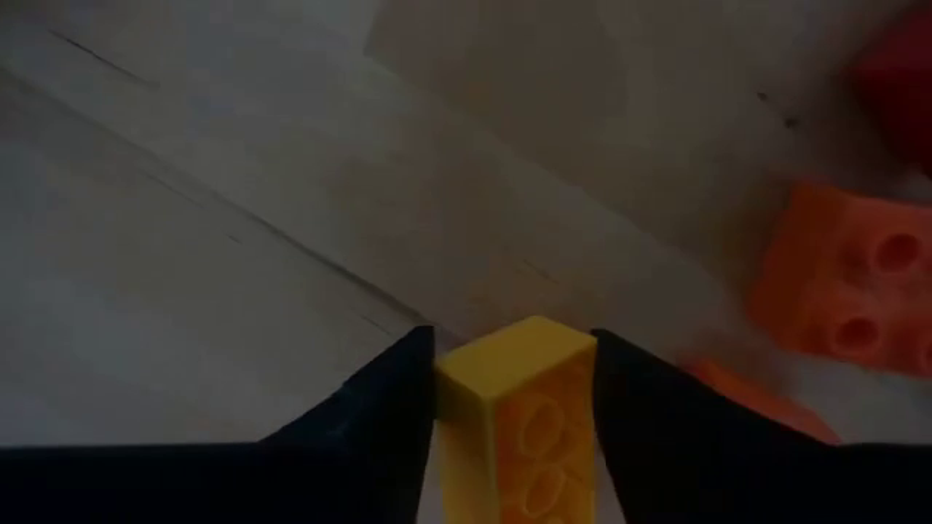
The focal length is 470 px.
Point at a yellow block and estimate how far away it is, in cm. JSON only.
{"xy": [517, 393], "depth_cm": 8.5}
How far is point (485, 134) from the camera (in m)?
0.10
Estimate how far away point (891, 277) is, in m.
0.08
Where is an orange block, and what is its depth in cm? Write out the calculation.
Location: (852, 284)
Edges: (835, 358), (868, 198)
Span in pixels = √((868 − 835)² + (358 − 198)²) = 163 px
Real span ≈ 3.0 cm
Distance = focal length × real span ÷ span in pixels = 470 × 3.0 ÷ 163 = 8.7 cm
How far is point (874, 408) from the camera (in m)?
0.11
